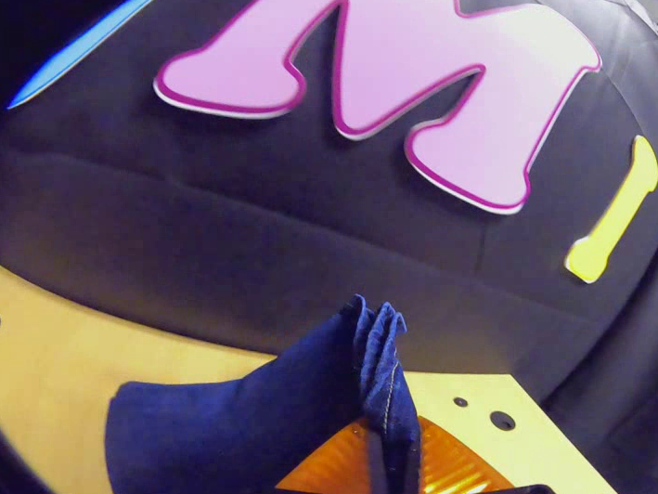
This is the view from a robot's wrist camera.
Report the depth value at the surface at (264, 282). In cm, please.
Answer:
approximately 30.2 cm
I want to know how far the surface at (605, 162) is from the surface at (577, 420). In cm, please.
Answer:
approximately 72.5 cm
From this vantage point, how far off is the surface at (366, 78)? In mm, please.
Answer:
approximately 203 mm
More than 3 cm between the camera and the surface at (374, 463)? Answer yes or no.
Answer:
yes
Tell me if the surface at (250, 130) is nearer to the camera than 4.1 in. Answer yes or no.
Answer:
no
